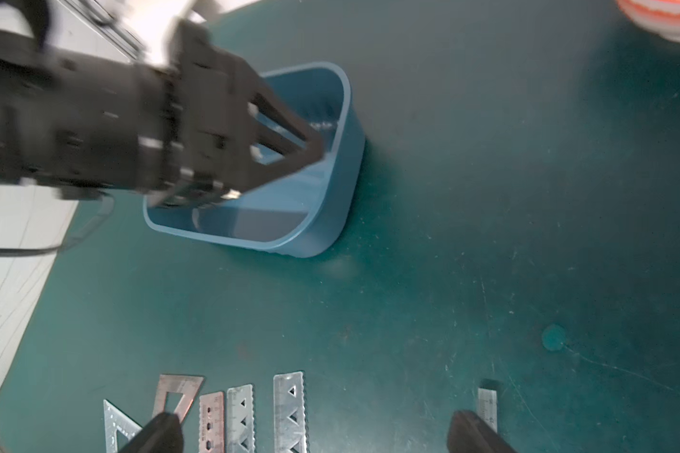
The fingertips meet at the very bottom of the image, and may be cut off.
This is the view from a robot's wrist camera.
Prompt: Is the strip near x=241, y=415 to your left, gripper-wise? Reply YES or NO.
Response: YES

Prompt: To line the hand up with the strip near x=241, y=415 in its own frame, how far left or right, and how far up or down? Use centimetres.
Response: 5.9 centimetres left, 16.9 centimetres down

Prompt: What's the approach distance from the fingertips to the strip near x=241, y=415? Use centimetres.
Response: 14.0 centimetres

